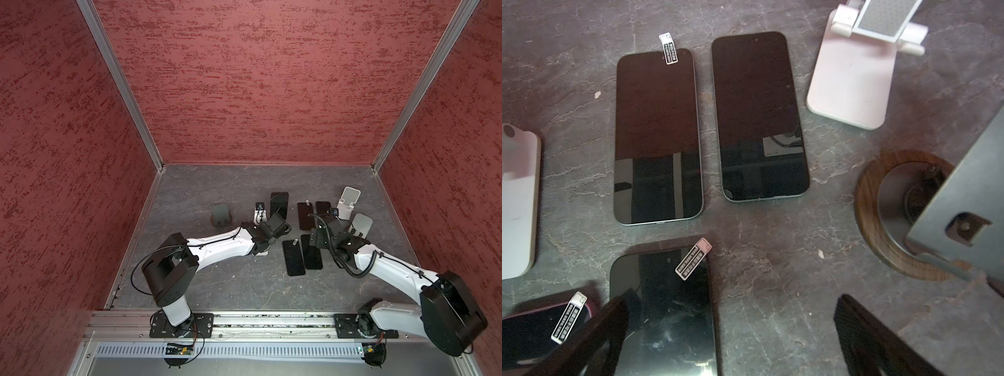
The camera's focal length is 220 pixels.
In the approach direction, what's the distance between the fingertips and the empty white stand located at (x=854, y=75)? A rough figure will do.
148 mm
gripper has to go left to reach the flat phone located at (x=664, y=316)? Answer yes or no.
Yes
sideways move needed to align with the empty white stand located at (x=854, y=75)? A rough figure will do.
Right 114 mm
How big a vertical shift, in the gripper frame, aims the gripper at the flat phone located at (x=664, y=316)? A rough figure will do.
Down 55 mm
